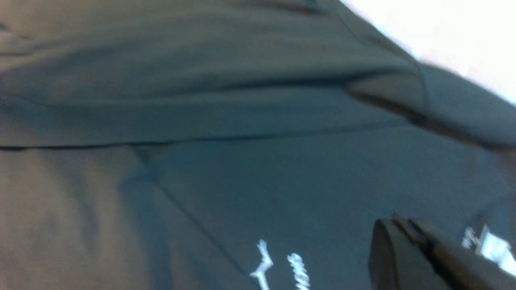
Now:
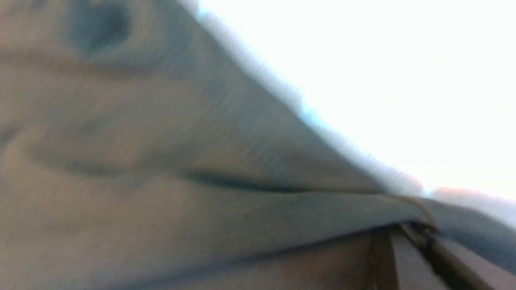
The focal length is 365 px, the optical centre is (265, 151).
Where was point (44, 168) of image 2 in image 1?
[268, 33]
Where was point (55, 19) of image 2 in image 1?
out of view
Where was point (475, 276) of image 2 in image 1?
on the gripper
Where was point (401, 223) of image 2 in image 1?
on the gripper
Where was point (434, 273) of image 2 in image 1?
on the gripper
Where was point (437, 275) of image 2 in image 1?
on the gripper
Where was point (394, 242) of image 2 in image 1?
on the gripper
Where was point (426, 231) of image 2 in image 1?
on the gripper
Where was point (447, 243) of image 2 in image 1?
on the gripper
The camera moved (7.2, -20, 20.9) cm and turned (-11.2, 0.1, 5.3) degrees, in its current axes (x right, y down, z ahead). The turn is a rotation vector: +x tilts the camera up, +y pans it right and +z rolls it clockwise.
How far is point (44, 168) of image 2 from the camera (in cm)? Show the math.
Same point in image 1: (268, 33)
Lens distortion: small
Without the rotation = (268, 33) rotated by (11.2, -0.1, -5.3) degrees = (252, -52)
Shift in y = -52 - 168 = -220 px
Pixels from centre = -52 - 151 = -203 px
Depth = (focal length * move down - pixels from centre * move ahead) / shift = (365 * (-20) - (-203) * 20.9) / (-220) = (-7300 - (-4242.7)) / (-220) = -3057.3 / (-220) = 13.9 cm
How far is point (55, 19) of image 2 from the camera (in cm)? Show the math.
Same point in image 1: out of view, so can't triangulate
Depth by eye: about 14.0 cm
